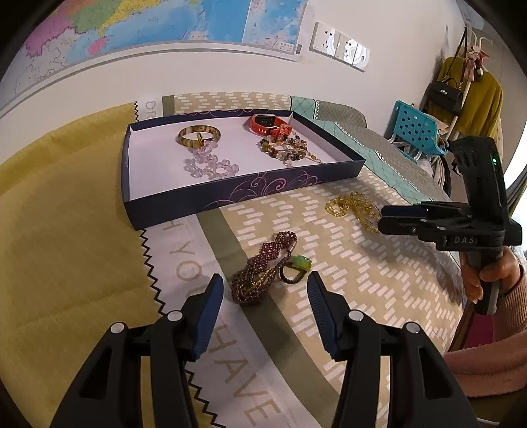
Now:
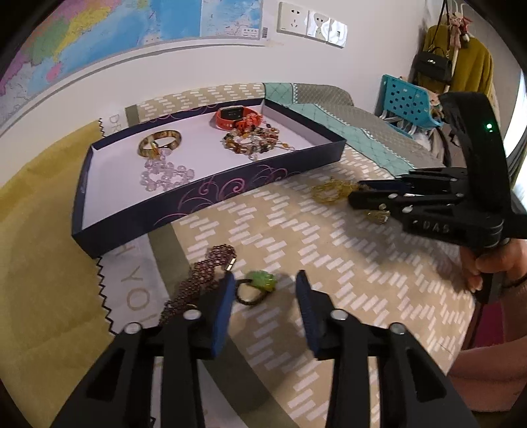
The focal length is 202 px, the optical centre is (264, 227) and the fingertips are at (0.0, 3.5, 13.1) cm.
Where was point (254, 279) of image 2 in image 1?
[296, 262]
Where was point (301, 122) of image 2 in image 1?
[326, 138]
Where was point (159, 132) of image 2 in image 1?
[198, 126]
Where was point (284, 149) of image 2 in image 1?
[312, 160]
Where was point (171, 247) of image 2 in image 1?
[222, 228]
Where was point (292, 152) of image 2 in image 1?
[320, 164]
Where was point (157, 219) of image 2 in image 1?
[209, 202]
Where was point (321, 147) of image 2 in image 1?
[344, 164]
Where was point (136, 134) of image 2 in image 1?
[175, 123]
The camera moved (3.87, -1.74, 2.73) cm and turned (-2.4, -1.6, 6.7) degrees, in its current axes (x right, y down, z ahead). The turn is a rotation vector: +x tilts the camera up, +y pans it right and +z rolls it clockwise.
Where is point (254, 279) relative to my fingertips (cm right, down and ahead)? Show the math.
In image 1: (296, 262)
Lens distortion: small
Corrected for the turn = (296, 262) rotated by (2.4, 1.6, -6.7) degrees = (305, 249)
Shift in x = 305 - 254 = 51 px
Pixels from centre = 305 - 264 = 41 px
Depth = (focal length * move right - pixels from centre * move ahead) / shift = (202 * 3.87 - 41 * 2.73) / 51 = (781.74 - 111.93) / 51 = 669.81 / 51 = 13.1 cm
Right of the camera = (x - centre x) * depth / focal length = (254 - 264) * 13.1 / 202 = -0.6 cm
Down from the camera = (y - centre y) * depth / focal length = (279 - 227) * 13.1 / 202 = 3.4 cm
Offset = (right, down, depth) - fingertips = (-0.6, 3.4, 13.1) - (0.0, 3.5, 13.1) = (-0.6, -0.1, 0.0) cm
Between the fingers? yes
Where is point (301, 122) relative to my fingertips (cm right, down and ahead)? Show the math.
In image 1: (326, 138)
Lens distortion: too large to triangulate
Estimated depth ≈ 26.7 cm
Right of the camera ≈ 5.6 cm
Down from the camera ≈ -15.5 cm
Offset = (right, down, depth) - fingertips = (5.6, -15.5, 26.7) - (0.0, 3.5, 13.1) = (5.6, -19.0, 13.6) cm
Between the fingers? no
